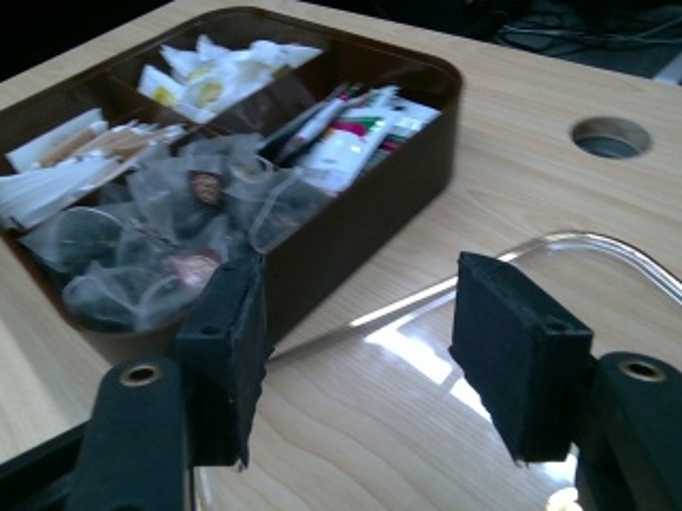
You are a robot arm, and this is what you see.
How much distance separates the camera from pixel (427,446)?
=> roughly 19.9 centimeters
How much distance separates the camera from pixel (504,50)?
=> roughly 41.7 centimeters
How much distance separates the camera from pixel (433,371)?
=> roughly 22.1 centimeters
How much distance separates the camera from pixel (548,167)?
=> roughly 30.8 centimeters
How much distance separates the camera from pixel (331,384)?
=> roughly 22.2 centimeters
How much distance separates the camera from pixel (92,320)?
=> roughly 18.9 centimeters
